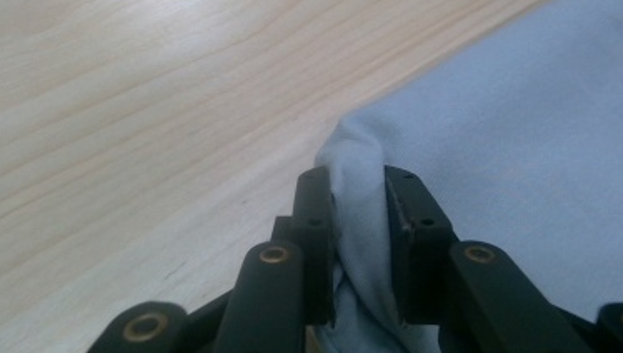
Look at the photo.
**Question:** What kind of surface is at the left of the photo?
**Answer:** Light wood-grain surface

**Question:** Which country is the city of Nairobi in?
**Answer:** Nairobi is in Kenya.

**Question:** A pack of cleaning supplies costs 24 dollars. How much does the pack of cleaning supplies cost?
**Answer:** 24 dollars

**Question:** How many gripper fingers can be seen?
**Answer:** Two

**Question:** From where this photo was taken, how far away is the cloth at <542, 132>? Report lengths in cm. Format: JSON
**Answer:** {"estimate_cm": 13.1}

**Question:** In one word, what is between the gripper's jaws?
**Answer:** Cloth

